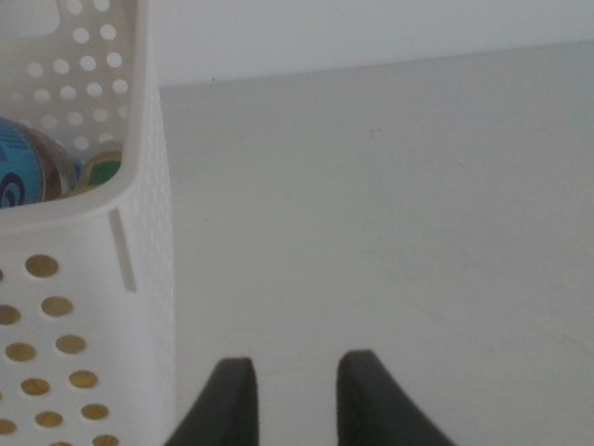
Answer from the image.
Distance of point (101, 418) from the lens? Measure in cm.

Somewhere near 26.1 centimetres.

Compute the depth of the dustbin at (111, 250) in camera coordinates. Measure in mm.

219 millimetres or so.

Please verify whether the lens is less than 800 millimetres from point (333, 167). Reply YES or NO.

YES.

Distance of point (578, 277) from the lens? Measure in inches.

Roughly 14.1 inches from the viewpoint.

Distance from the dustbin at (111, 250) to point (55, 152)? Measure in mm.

Looks like 183 millimetres.

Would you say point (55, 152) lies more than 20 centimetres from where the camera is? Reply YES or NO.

YES.

